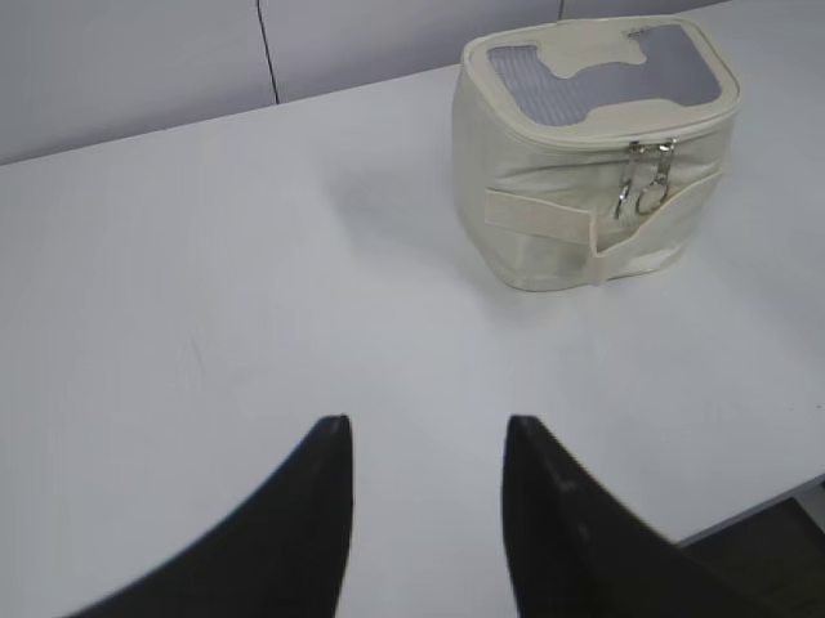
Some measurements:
**Question:** The bag at <594, 122> left of the gripper?
**Answer:** Nope

**Question:** The bag at <594, 122> — how far ahead of the fingertips along the approach axis? Round it.
**Answer:** 12 inches

**Question:** Gripper-frame vertical error to the bag at <594, 122>? Round it.
**Answer:** Up: 1 inch

